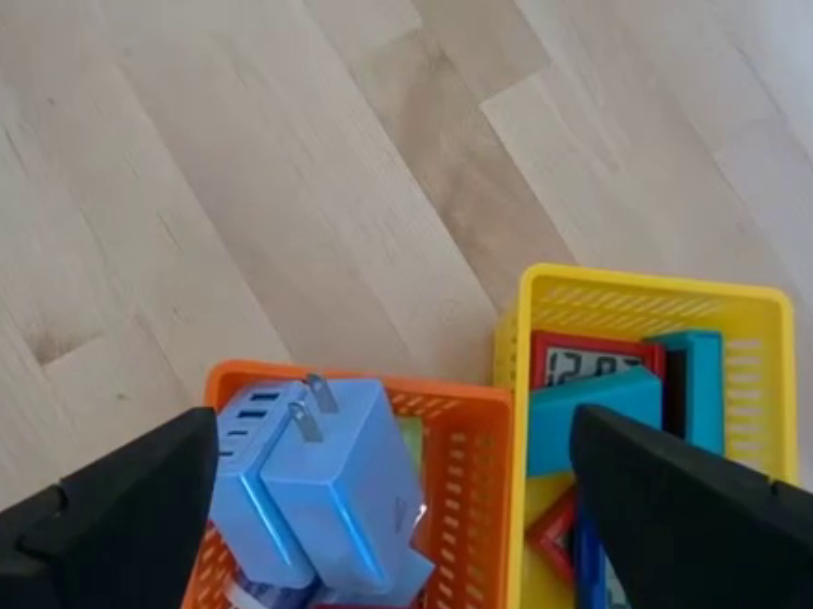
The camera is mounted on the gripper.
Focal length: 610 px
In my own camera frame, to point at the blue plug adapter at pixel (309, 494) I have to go down.
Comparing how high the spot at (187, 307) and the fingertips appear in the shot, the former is higher.
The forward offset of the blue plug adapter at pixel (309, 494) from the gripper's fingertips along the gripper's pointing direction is 5.3 centimeters.
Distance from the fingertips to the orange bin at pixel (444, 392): 11.0 centimeters.
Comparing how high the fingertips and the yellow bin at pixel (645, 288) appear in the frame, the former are lower.
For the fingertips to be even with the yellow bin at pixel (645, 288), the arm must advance 12.7 centimeters.
